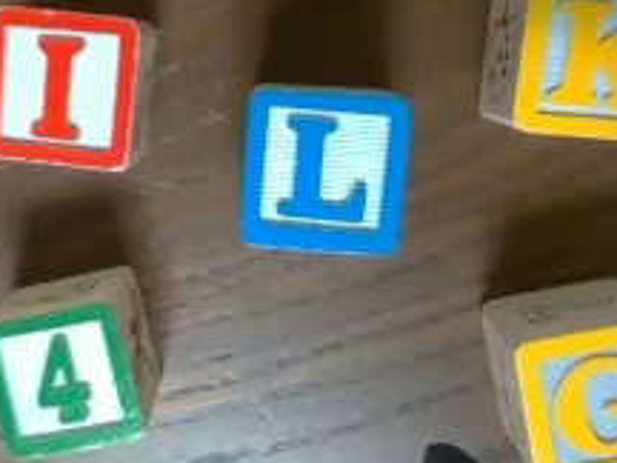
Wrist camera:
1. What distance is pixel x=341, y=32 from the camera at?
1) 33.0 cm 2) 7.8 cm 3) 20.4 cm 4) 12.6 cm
3
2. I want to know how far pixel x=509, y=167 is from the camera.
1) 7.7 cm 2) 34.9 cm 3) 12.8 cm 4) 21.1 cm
4
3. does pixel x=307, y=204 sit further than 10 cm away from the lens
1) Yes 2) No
1
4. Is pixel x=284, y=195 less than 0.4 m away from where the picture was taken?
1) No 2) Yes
2
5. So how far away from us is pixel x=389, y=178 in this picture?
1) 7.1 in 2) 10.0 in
1
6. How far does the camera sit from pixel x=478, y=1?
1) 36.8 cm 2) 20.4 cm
2
